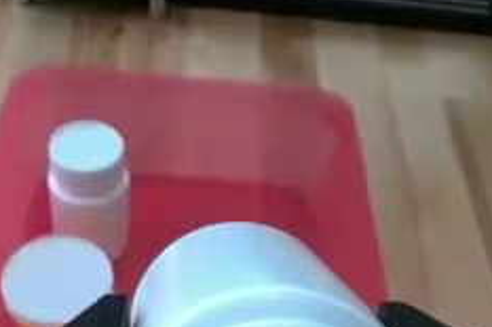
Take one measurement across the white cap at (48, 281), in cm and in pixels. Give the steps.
True size ≈ 4.5 cm
Edges: (8, 312), (94, 247)
Size in the image = √((94 − 8)² + (312 − 247)²) = 108 px
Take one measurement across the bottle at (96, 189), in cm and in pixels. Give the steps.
True size ≈ 3.9 cm
Edges: (49, 187), (129, 191)
Size in the image = √((129 − 49)² + (191 − 187)²) = 80 px
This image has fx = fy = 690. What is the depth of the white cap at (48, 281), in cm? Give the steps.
Distance = focal length × true size / size in the image = 690 × 4.5 / 108 = 28.8 cm
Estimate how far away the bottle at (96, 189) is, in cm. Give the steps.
Distance = focal length × true size / size in the image = 690 × 3.9 / 80 = 33.6 cm
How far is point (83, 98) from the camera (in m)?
0.381
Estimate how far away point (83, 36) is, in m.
0.511
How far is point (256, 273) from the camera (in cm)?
8.8
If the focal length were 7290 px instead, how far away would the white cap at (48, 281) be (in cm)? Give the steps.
Distance = focal length × true size / size in the image = 7290 × 4.5 / 108 = 303.8 cm
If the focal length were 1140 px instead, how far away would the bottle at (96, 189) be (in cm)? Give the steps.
Distance = focal length × true size / size in the image = 1140 × 3.9 / 80 = 55.6 cm
